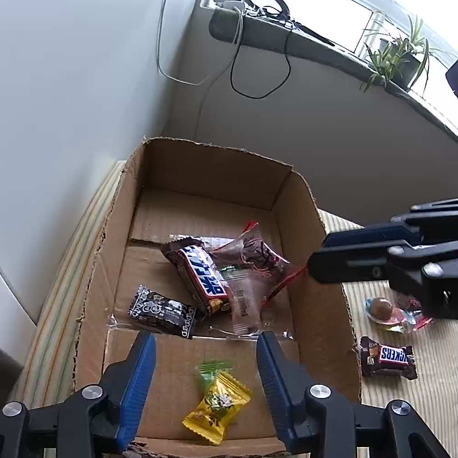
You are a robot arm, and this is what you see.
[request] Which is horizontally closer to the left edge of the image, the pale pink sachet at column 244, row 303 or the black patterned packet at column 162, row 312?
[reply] the black patterned packet
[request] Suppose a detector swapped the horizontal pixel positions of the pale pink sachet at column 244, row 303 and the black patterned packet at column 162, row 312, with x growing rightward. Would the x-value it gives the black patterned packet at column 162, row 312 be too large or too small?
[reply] too large
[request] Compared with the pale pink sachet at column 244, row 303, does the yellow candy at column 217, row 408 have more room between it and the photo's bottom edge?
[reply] no
